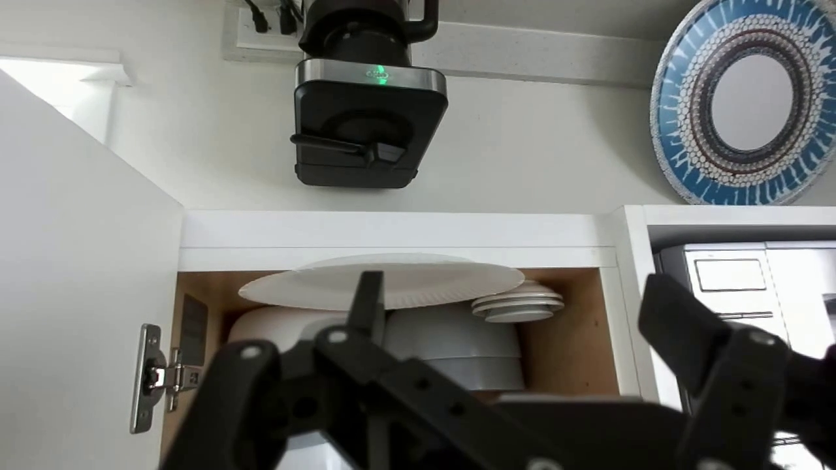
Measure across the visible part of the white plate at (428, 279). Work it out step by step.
Real size ≈ 23.6 cm
Edges: (245, 285), (523, 277)
Size in pixels = √((523 − 245)² + (285 − 277)²) = 278 px
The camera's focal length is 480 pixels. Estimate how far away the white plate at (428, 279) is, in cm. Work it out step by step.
Distance = focal length × real size ÷ size in pixels = 480 × 23.6 ÷ 278 = 40.7 cm
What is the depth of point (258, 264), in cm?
37.4
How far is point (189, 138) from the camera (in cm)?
74.8
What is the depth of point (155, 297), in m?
0.318
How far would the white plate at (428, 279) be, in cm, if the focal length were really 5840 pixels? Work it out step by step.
Distance = focal length × real size ÷ size in pixels = 5840 × 23.6 ÷ 278 = 495.8 cm
